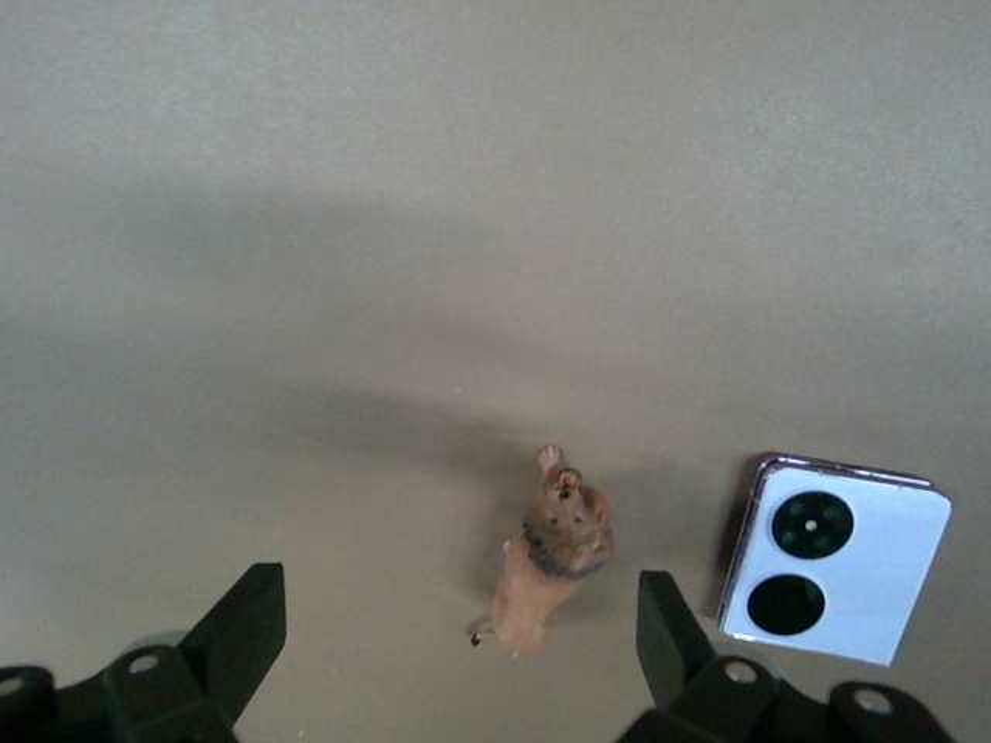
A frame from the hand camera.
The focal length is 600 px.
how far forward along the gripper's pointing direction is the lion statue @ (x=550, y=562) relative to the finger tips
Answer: 0.042 meters.
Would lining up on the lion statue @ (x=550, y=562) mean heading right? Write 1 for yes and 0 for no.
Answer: 1
